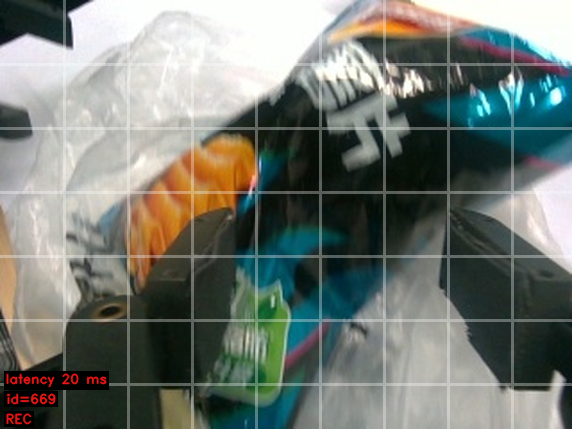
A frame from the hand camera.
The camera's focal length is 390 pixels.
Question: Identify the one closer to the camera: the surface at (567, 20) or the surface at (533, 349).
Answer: surface at (533, 349)

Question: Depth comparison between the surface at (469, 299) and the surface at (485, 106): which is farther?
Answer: surface at (485, 106)

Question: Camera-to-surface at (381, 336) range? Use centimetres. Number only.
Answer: 17.7

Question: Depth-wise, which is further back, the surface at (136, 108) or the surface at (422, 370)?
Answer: surface at (136, 108)

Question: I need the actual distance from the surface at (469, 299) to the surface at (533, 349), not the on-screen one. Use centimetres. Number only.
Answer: 1.8

